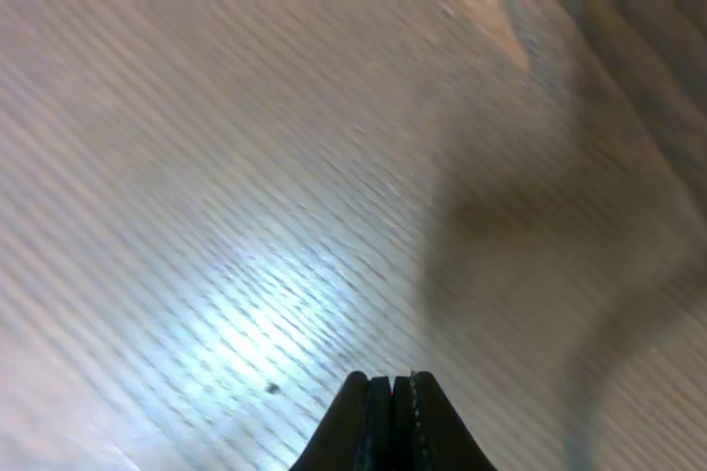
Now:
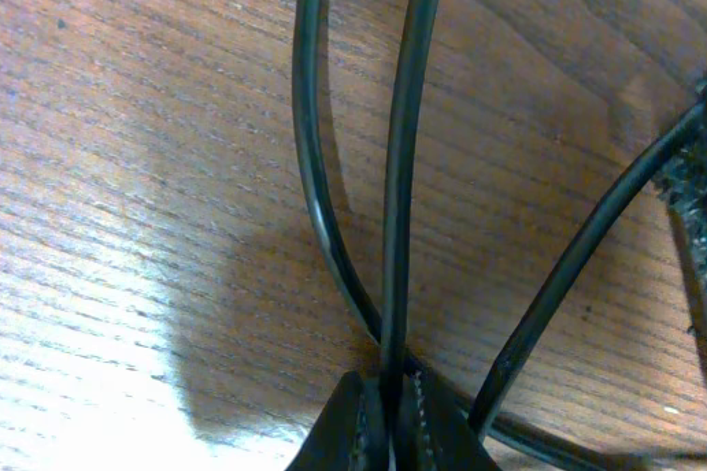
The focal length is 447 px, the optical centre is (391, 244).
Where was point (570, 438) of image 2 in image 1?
out of view
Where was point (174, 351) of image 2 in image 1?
out of view
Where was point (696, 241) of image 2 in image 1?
out of view
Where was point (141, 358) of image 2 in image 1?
out of view
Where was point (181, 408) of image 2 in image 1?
out of view
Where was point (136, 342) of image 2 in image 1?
out of view
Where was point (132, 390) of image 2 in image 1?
out of view
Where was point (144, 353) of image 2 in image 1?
out of view
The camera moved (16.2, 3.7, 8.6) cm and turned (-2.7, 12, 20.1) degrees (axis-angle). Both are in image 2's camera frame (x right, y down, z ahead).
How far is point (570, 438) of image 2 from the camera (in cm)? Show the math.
In image 1: out of view, so can't triangulate
Depth by eye ≈ 11.3 cm
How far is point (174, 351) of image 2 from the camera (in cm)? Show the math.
In image 1: out of view, so can't triangulate
Depth by eye ≈ 9.2 cm
